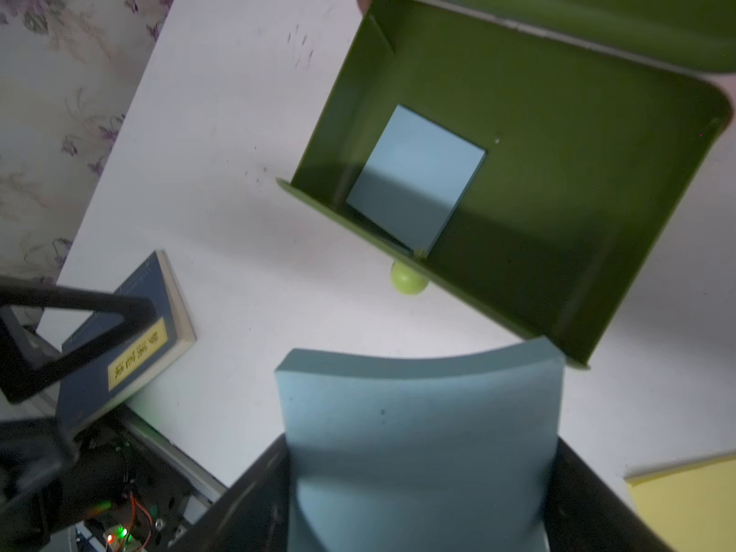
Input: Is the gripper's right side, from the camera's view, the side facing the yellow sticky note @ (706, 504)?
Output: Yes.
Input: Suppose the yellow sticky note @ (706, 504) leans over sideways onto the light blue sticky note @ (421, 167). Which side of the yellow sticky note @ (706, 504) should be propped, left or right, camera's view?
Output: Left.
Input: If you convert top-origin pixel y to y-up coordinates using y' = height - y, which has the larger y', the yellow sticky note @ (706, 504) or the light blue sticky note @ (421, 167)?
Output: The light blue sticky note.
